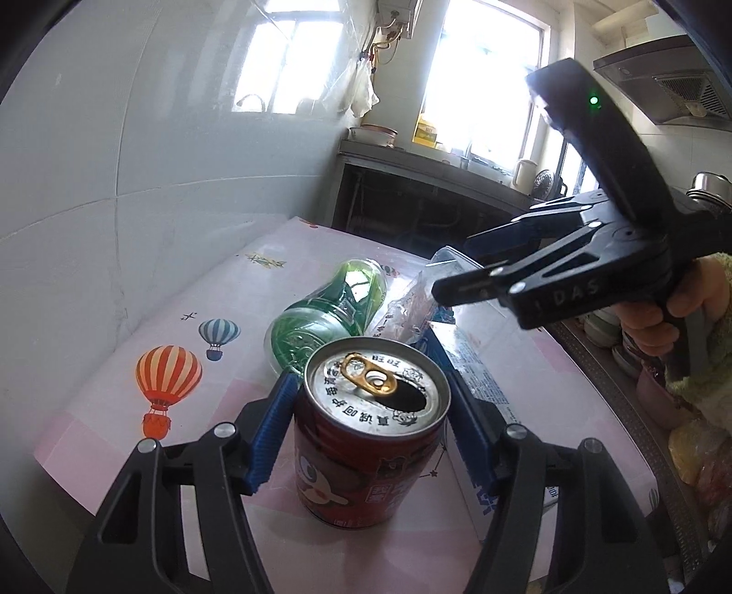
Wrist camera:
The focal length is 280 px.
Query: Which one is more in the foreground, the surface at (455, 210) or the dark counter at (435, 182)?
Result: the dark counter at (435, 182)
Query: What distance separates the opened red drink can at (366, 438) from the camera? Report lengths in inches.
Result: 3.1 in
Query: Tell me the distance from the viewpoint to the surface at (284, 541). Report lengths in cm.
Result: 10.4 cm
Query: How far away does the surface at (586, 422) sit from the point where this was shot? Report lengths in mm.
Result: 234 mm
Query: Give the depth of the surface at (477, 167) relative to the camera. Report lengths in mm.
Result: 1452 mm
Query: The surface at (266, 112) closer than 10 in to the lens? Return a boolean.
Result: false
